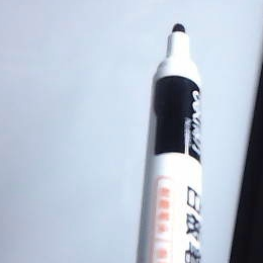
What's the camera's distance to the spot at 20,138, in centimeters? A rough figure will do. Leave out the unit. 45
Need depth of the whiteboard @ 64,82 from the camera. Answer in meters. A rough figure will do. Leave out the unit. 0.43
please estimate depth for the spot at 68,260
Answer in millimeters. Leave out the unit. 501
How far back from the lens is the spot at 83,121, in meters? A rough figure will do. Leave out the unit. 0.44
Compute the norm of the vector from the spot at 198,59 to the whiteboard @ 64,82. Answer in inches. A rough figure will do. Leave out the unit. 5
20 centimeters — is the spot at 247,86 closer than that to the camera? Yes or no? No.
